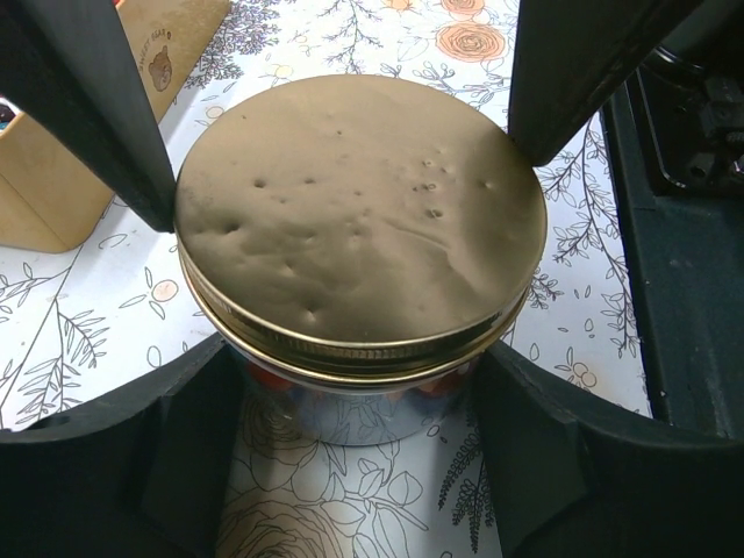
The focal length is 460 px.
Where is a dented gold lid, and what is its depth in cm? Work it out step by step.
Location: (360, 209)
Edge pixels: (177, 208), (544, 208)
Apparent size = 544 - 177 = 367 px
Physical size ≈ 7.7 cm
Depth = focal length · physical size / apparent size = 460 · 7.7 / 367 = 9.7 cm
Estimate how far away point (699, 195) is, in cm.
19.4
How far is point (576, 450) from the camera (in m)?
0.073
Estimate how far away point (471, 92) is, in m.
0.226
